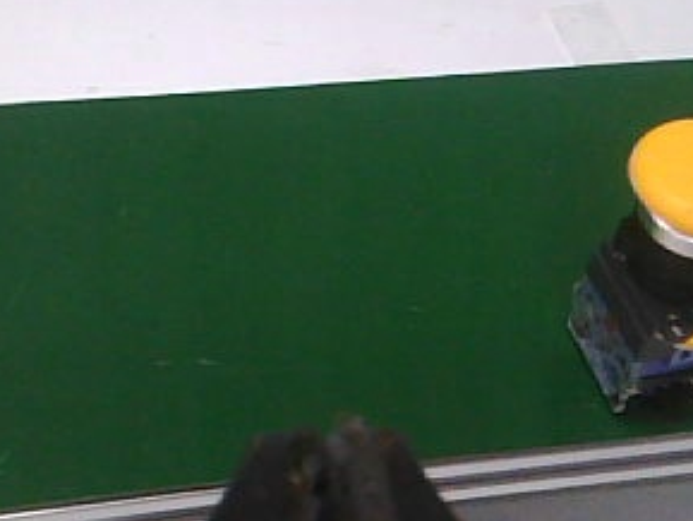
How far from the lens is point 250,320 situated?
331mm

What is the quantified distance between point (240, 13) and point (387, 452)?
0.444 meters

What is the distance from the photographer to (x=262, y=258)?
1.136 feet

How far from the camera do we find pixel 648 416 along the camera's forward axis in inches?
12.58

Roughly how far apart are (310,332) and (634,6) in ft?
1.003

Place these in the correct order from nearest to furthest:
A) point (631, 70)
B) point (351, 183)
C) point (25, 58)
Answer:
point (351, 183) → point (631, 70) → point (25, 58)

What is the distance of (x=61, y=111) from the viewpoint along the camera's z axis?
0.380 meters

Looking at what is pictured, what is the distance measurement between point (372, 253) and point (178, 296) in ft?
0.195

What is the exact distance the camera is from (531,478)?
1.043 feet

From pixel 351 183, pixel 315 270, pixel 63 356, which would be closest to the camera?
pixel 63 356

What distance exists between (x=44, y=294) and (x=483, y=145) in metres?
0.149

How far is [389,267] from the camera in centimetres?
34.8

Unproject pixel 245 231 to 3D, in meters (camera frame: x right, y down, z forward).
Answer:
(-0.030, -0.009, 0.353)

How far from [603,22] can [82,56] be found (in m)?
0.238

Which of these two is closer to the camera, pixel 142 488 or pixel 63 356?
pixel 142 488

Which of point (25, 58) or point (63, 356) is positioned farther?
point (25, 58)

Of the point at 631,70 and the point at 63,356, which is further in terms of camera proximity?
the point at 631,70

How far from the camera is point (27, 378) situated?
312 millimetres

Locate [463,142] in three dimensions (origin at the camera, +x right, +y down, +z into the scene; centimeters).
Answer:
(3.9, -3.9, 38.6)

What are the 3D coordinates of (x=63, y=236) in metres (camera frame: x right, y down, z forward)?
(-0.084, -0.007, 0.346)

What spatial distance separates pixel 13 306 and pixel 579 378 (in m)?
0.158

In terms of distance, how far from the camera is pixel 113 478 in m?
0.294

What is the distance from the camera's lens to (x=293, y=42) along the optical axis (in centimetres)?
52.1
